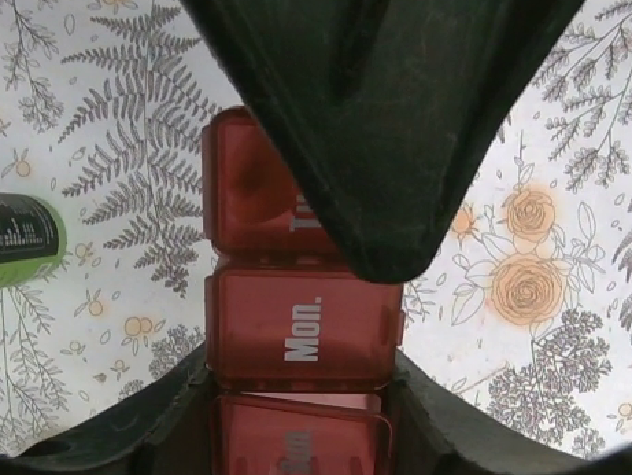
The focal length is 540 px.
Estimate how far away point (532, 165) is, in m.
0.288
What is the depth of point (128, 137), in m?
0.296
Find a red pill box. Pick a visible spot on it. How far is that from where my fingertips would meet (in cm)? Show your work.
Where the fingertips would meet: pixel (299, 350), depth ≈ 14.9 cm
Red pill box: pixel (306, 327), depth ≈ 10.8 cm
Ahead = object depth - fingertip depth = 10.8 - 14.9 = -4.1 cm
Right of the fingertips ≈ 0.2 cm
Down from the fingertips ≈ -1.0 cm
Total distance = √(ahead² + right² + down²) = √((-4.1)² + 0.2² + (-1.0)²) = 4.2 cm
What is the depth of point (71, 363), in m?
0.314
